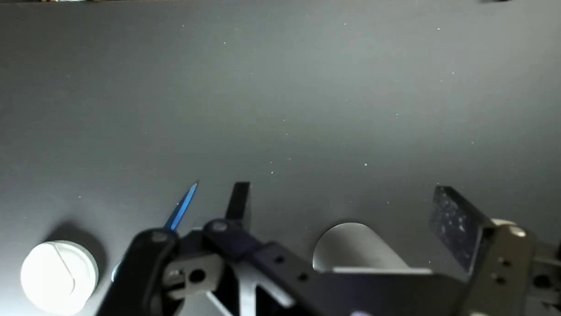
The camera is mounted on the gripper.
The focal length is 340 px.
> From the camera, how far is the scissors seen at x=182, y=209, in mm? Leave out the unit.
423
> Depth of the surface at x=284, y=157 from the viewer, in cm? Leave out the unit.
42.8
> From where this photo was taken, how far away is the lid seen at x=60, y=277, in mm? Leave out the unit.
408
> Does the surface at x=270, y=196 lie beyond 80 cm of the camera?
No.
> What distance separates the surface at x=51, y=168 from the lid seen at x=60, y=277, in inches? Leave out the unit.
5.2
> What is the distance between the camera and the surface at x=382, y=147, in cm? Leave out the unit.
43.5
